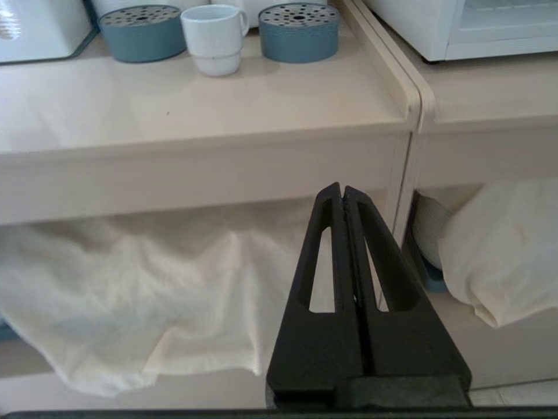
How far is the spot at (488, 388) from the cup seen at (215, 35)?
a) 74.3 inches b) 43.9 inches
b) 43.9 inches

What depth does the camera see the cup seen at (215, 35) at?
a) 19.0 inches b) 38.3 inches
a) 19.0 inches

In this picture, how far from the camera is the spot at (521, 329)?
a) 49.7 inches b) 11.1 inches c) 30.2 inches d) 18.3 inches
c) 30.2 inches

